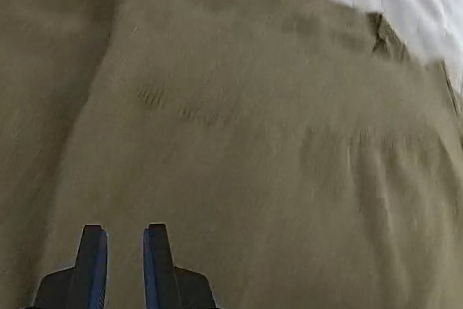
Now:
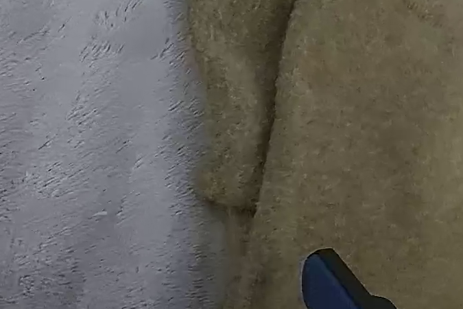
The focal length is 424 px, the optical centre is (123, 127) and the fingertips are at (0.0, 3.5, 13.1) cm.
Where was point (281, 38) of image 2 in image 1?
[46, 192]
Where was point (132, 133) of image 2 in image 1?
out of view
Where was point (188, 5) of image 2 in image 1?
out of view
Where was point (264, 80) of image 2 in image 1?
[29, 237]
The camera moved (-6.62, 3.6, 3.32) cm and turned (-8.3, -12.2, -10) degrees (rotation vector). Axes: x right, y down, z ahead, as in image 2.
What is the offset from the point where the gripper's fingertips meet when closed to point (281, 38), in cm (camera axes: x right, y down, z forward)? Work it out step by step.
Match in image 1: (46, 192)
Lens distortion: too large to triangulate
Depth ≈ 16.1 cm
Right of the camera ≈ 6.4 cm
Down from the camera ≈ -3.6 cm
From the fingertips = (right, down, depth) - fingertips = (6.4, -3.6, 16.1) - (0.0, 3.5, 13.1) = (6.4, -7.1, 3.0) cm
If I closed now, would that point be between the fingertips? no
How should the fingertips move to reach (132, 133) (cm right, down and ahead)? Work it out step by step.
Match in image 1: out of view, so can't triangulate
Depth ≈ 15.2 cm
Right of the camera = (x - centre x) · depth / focal length = (132 - 123) · 15.2 / 424 = 0.3 cm
Down from the camera = (y - centre y) · depth / focal length = (133 - 127) · 15.2 / 424 = 0.2 cm
From the fingertips = (right, down, depth) - fingertips = (0.3, 0.2, 15.2) - (0.0, 3.5, 13.1) = (0.3, -3.3, 2.1) cm
If I closed now, would that point be between the fingertips? no
